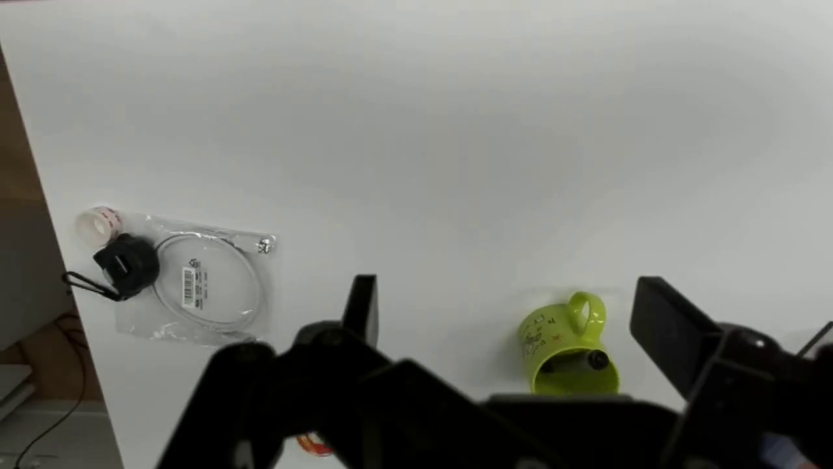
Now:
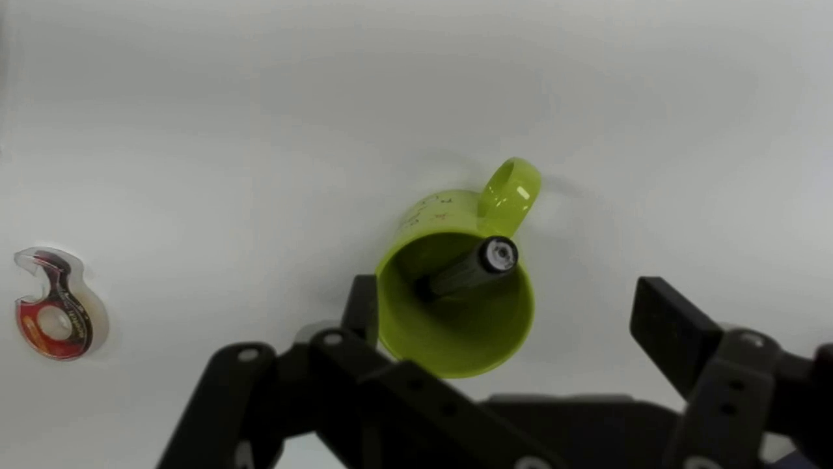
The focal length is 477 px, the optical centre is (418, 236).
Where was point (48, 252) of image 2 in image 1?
hidden
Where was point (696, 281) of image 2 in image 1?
hidden
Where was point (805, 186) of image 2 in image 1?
[749, 259]
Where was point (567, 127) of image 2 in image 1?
[605, 258]
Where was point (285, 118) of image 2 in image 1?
[441, 290]
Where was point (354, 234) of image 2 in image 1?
[492, 342]
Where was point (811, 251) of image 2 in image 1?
[765, 292]
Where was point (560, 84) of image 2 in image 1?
[595, 238]
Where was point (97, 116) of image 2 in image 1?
[331, 313]
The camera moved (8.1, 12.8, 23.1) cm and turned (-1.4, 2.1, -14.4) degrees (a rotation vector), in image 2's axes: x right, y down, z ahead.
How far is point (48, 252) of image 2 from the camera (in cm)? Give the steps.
Same point in image 1: hidden, so can't triangulate
Depth ~ 36.4 cm
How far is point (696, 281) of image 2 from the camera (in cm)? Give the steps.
Same point in image 1: hidden, so can't triangulate
Depth ~ 32.5 cm
